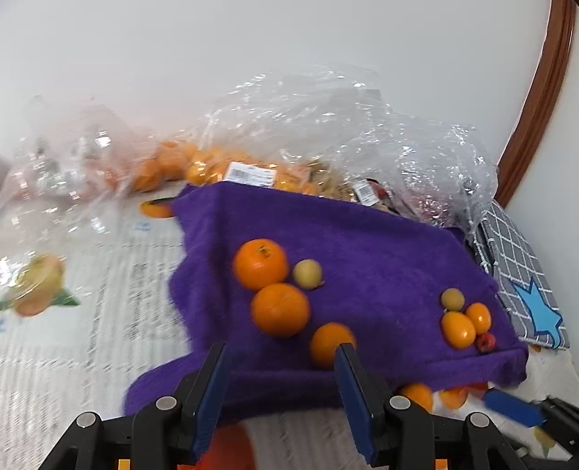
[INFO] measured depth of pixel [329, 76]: 0.288 m.
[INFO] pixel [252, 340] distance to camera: 0.180 m.
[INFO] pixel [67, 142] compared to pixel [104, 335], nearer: Pixel [104, 335].
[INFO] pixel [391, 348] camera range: 0.208 m.
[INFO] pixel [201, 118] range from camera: 0.351 m.
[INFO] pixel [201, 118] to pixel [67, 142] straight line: 0.189 m.
